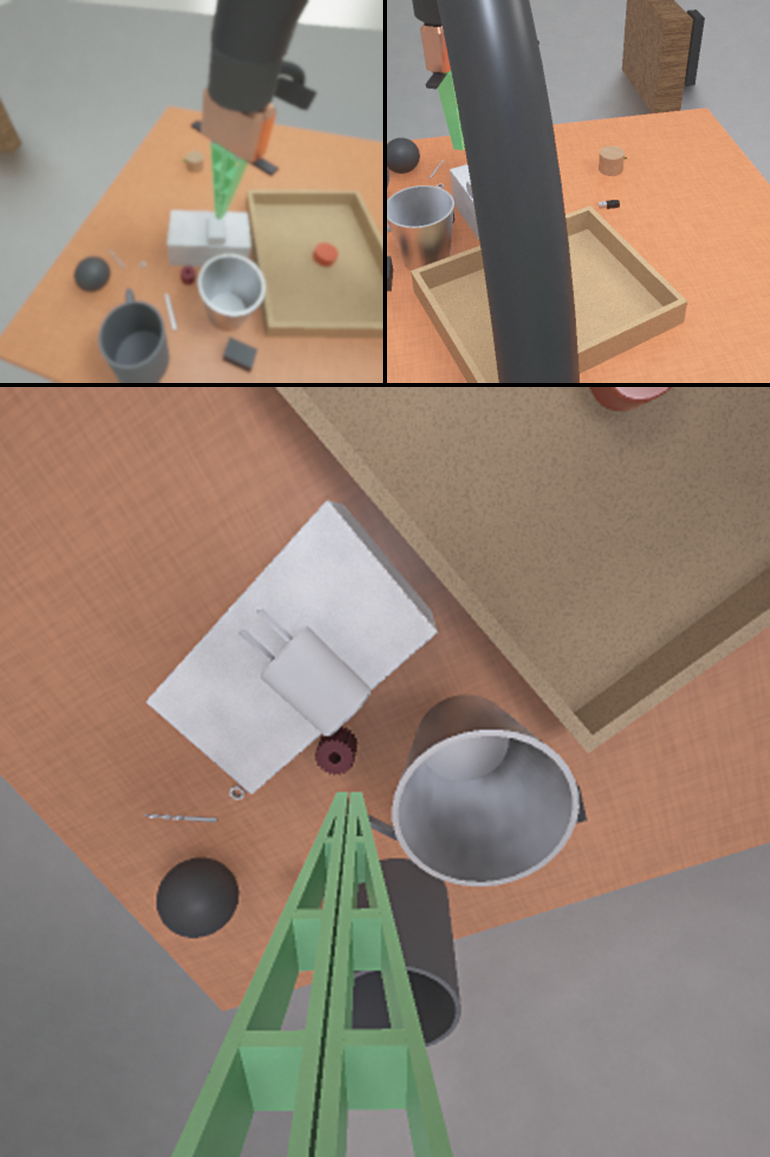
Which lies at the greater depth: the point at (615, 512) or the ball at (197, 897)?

ball at (197, 897)

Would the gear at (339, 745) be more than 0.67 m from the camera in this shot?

no

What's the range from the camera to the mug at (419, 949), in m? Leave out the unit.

0.283

